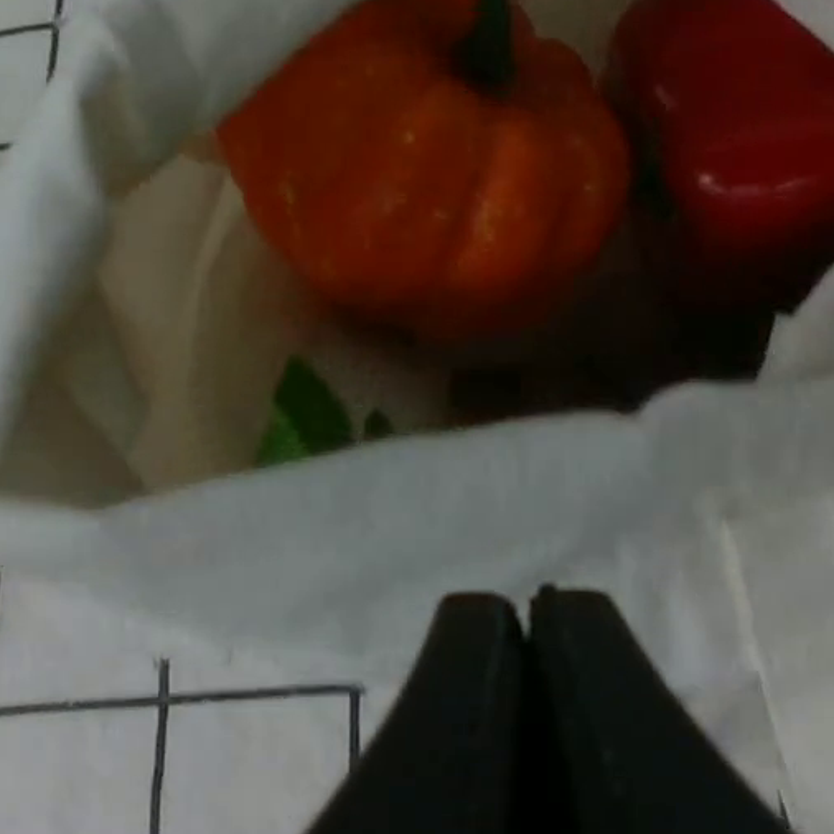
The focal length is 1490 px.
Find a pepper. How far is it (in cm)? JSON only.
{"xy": [782, 150], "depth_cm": 30.9}
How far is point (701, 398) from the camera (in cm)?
24.3
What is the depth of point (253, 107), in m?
0.294
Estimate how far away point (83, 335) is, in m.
0.282
